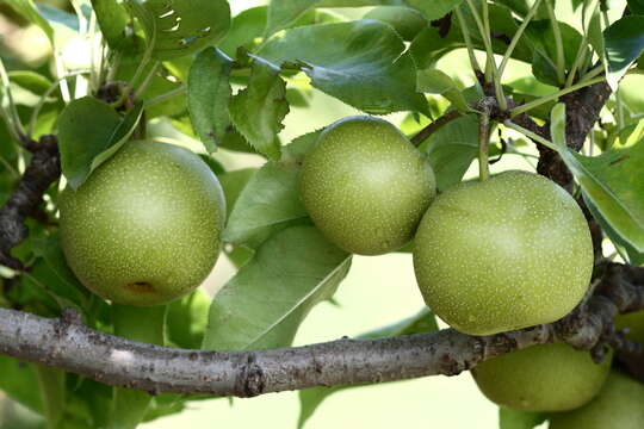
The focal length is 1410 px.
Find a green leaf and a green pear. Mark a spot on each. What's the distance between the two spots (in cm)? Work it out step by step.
Green leaf: pixel (352, 63), depth ~ 62.8 cm
Green pear: pixel (502, 253), depth ~ 57.8 cm
Offset in the image plane ~ 10.2 cm
Depth offset = 62.8 - 57.8 = 5.0 cm
Total distance = sqrt(offset in the image plane**2 + depth offset**2) = sqrt(10.2**2 + 5.0**2) = 11.4 cm
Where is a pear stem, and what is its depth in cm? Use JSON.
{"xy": [483, 142], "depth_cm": 61.0}
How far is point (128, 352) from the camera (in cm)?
62.4
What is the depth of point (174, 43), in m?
0.636
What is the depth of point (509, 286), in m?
0.578
